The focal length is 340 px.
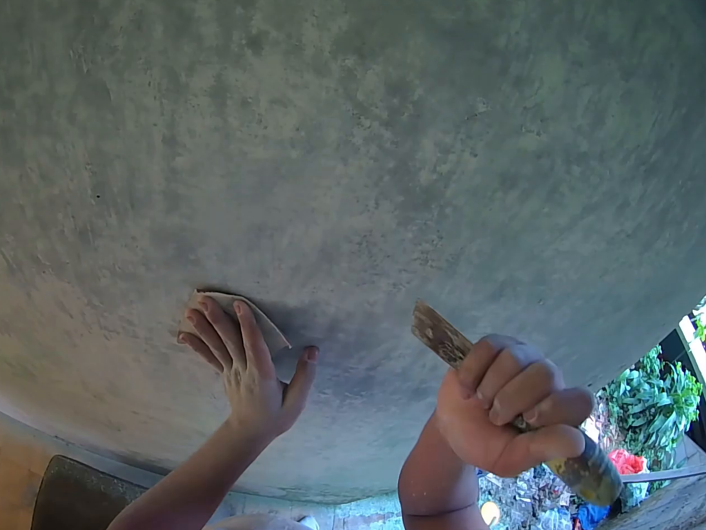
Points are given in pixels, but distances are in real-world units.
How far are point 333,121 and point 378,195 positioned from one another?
5.6cm

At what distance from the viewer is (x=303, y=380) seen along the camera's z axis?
12.22 inches

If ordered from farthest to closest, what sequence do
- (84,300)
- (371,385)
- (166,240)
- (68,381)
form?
(68,381), (371,385), (84,300), (166,240)

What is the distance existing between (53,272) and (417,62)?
35.4 cm

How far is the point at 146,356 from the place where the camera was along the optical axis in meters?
0.349

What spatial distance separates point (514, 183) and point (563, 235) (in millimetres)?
73

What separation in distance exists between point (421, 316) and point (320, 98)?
0.510ft

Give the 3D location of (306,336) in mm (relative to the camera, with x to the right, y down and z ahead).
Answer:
(-43, 68, 316)

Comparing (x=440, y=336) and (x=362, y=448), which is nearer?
(x=440, y=336)

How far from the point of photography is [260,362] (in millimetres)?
292

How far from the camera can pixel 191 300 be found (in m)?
0.274

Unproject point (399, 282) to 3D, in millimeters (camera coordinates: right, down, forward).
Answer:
(37, 14, 267)

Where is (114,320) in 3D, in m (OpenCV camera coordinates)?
(-0.251, 0.056, 0.294)

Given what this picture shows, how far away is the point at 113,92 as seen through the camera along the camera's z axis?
144 mm

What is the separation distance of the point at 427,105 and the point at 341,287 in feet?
0.498

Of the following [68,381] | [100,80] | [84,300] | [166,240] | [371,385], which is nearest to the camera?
[100,80]

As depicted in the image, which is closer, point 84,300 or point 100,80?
point 100,80

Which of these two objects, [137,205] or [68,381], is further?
[68,381]

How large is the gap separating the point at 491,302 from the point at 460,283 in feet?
0.147

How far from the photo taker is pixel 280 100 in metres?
0.166

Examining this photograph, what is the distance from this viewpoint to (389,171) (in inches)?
7.89

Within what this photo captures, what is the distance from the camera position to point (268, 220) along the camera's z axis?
0.222 meters

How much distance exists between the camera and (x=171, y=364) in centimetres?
35.9
